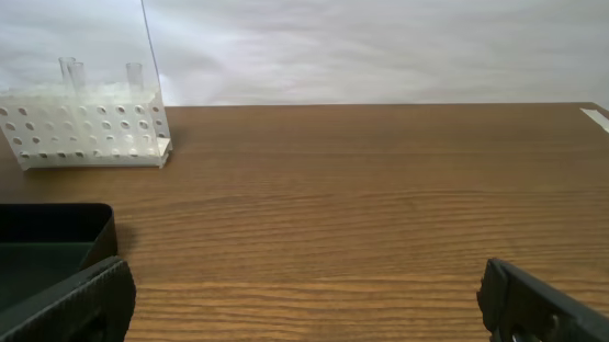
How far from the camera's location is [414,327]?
27.2cm

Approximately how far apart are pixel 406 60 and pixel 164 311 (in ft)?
1.68

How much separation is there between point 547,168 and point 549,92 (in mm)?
250

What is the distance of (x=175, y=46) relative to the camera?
22.24 inches

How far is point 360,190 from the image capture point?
0.42 m

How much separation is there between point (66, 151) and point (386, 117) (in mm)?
455

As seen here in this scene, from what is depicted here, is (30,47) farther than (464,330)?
Yes

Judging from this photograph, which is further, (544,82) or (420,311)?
(544,82)

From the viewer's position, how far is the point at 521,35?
1.884 feet

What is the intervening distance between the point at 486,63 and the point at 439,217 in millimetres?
358

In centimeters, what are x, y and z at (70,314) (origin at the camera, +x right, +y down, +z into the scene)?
(-4.9, 3.0, 7.5)

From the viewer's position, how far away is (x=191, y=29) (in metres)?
0.55

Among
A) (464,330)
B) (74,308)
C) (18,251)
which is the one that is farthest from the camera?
(18,251)

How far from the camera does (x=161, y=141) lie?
0.46 metres

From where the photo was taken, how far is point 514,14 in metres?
0.56

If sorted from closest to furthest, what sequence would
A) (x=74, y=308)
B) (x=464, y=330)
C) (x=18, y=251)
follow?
(x=74, y=308) → (x=464, y=330) → (x=18, y=251)

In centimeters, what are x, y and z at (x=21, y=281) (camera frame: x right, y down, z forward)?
(-23.9, 9.3, 30.1)

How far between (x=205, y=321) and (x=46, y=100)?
325mm

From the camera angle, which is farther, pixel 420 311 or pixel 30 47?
pixel 30 47

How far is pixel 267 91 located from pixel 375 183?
0.28m

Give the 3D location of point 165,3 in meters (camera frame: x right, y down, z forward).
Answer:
(-0.207, -0.250, 0.531)

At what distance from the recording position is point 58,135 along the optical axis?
430 millimetres

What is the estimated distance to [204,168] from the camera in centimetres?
45.5
